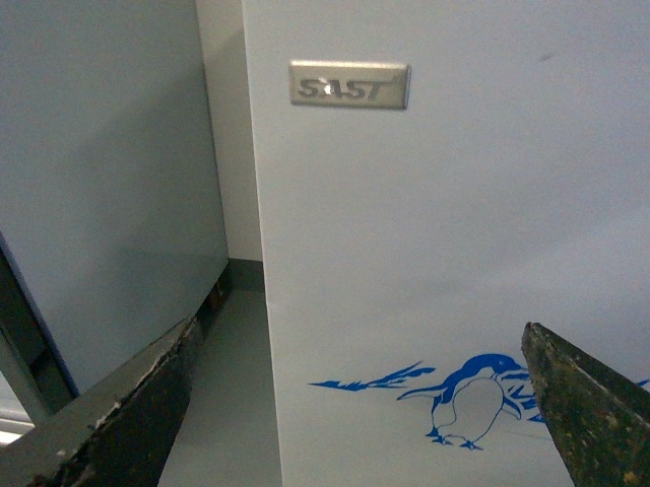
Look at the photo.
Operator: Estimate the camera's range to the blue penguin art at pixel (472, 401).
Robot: 369 mm
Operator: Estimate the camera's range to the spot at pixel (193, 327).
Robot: 94 mm
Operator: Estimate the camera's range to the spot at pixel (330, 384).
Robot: 392 mm
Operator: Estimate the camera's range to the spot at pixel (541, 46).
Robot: 217 mm
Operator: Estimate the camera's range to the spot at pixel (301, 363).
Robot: 387 mm
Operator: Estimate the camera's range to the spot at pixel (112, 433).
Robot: 65 mm
